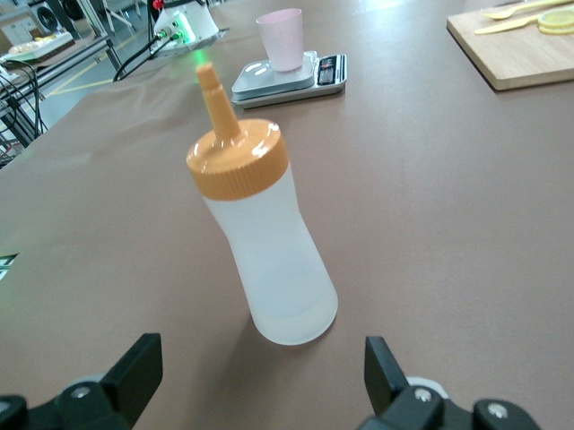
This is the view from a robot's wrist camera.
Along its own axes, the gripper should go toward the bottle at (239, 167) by 12 mm left and 82 mm up.
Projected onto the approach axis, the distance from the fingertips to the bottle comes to 10 mm.
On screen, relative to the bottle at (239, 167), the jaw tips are lower.
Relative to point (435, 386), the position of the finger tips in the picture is higher.
